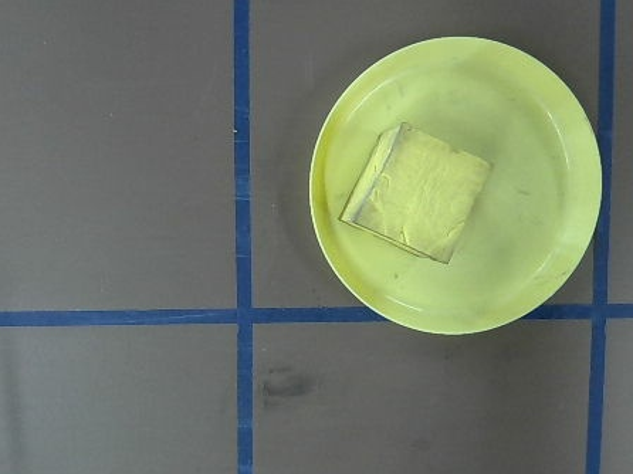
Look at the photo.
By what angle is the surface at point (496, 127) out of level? approx. 1°
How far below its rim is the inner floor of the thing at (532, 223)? approx. 1.4 cm
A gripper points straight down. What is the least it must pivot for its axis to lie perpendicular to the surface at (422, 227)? approx. 12°
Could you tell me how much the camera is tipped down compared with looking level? approx. 83°
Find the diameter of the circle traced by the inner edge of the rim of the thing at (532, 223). approx. 17.5 cm
